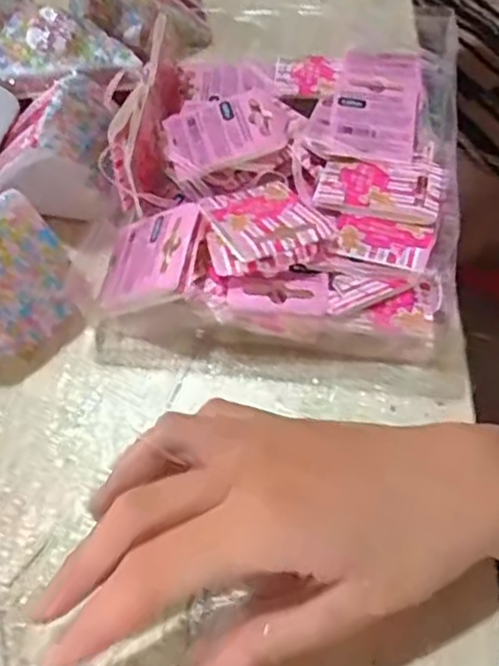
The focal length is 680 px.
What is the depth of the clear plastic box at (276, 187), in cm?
35.7
